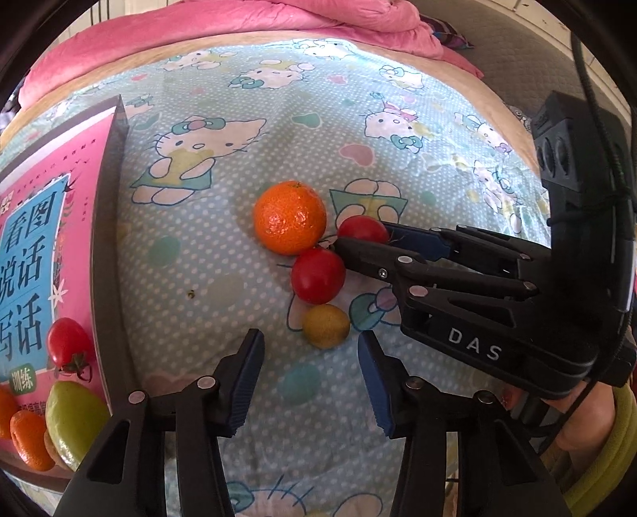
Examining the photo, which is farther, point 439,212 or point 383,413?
point 439,212

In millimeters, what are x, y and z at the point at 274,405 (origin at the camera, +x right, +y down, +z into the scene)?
(-20, 67, 110)

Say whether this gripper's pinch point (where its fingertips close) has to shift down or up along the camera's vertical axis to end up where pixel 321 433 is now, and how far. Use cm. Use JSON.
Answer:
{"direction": "down", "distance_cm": 4.7}

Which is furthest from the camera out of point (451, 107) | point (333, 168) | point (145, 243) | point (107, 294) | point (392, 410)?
point (451, 107)

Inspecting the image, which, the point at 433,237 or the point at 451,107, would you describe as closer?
the point at 433,237

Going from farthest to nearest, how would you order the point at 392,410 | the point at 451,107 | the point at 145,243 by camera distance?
the point at 451,107 > the point at 145,243 > the point at 392,410

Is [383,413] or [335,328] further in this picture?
[335,328]

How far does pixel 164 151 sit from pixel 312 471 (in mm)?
243

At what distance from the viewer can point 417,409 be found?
6.2cm

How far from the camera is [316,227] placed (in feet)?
0.428

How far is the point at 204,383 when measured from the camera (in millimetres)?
78

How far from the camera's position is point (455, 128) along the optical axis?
0.280 m

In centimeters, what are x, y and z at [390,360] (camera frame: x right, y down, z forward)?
(3.0, 3.4, 8.8)

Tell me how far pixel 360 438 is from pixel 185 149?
0.233 metres

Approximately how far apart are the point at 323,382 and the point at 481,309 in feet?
0.277

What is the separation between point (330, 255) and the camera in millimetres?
131

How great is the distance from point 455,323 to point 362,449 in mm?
87

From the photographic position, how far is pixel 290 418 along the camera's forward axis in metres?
0.108

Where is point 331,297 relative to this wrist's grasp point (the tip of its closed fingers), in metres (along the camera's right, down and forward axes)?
(0.009, -0.021, -0.001)

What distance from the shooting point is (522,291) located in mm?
76

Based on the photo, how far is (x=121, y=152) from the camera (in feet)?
0.474

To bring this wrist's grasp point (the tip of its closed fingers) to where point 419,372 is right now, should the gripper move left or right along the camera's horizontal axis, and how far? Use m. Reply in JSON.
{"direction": "right", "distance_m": 0.063}

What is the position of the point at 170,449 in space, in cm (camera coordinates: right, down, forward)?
(-7.4, 9.2, 8.6)

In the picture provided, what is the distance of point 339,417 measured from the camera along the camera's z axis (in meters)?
0.111

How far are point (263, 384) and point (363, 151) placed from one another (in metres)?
0.199

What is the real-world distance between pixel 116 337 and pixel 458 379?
0.196 m

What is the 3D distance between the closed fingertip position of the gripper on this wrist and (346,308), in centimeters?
2.5
